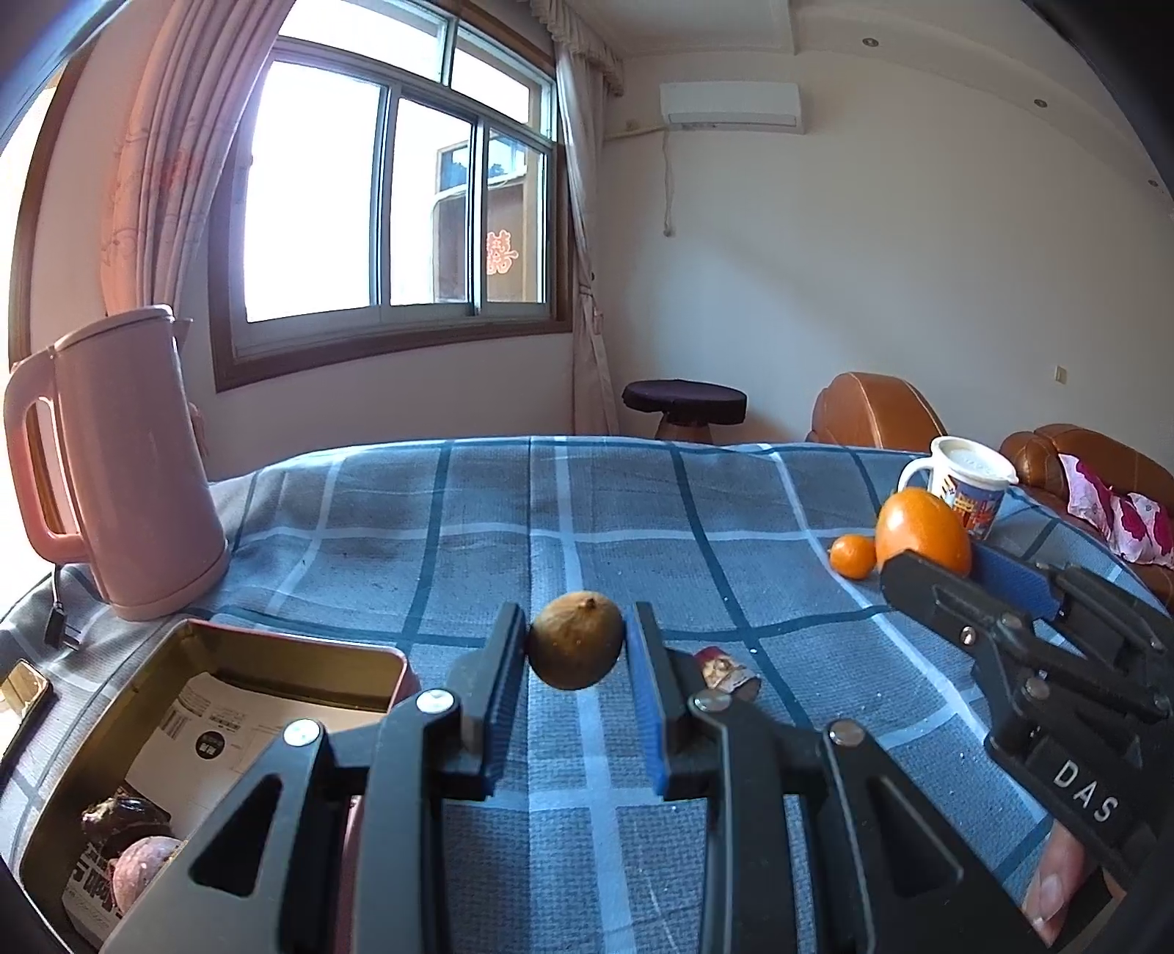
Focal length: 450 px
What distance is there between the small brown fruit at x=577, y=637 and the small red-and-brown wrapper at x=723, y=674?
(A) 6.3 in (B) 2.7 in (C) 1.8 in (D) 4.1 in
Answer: (D) 4.1 in
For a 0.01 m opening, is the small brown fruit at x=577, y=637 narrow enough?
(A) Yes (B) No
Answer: (B) No
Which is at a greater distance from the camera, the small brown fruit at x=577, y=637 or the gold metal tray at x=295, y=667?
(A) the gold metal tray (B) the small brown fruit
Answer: (A) the gold metal tray
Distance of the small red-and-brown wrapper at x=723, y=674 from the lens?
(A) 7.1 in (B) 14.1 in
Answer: (A) 7.1 in
